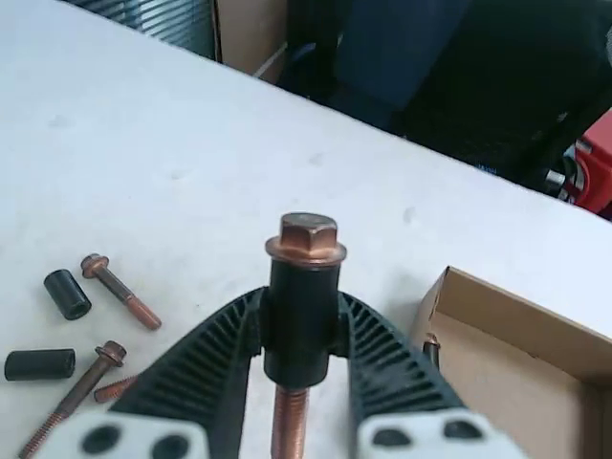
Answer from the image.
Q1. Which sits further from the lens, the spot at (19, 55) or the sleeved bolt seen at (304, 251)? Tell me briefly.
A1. The farther one is the spot at (19, 55).

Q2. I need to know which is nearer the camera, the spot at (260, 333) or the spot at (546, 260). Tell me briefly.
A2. the spot at (260, 333)

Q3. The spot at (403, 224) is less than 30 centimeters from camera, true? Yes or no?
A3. no

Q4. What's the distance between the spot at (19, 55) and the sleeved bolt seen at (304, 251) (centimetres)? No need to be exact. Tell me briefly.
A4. Close to 58 centimeters.

